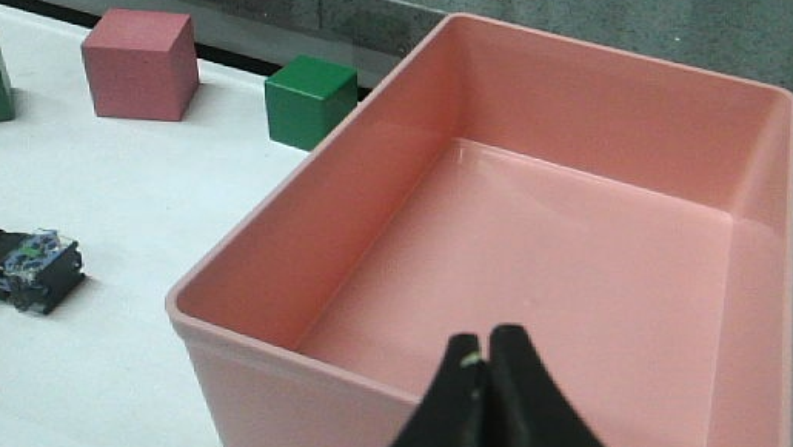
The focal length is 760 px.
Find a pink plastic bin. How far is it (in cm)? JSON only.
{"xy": [587, 194], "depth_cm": 54.3}
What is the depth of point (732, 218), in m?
0.538
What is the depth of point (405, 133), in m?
0.486
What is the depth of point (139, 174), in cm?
51.6
